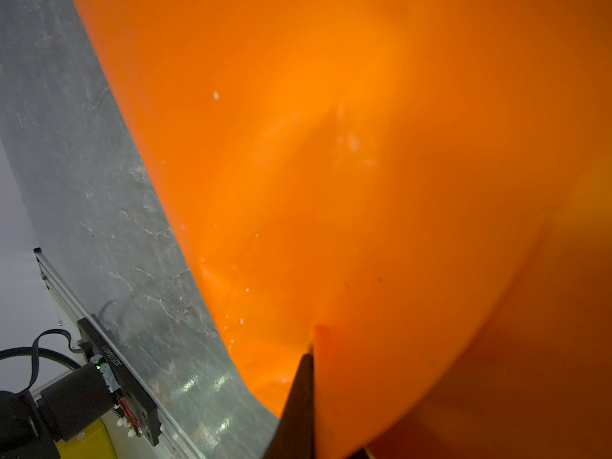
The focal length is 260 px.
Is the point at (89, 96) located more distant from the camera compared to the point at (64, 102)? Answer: no
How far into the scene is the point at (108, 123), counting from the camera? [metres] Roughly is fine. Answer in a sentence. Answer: The camera is 0.16 m from the point at (108, 123).
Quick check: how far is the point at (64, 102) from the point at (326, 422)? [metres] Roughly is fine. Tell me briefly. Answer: About 0.26 m apart.
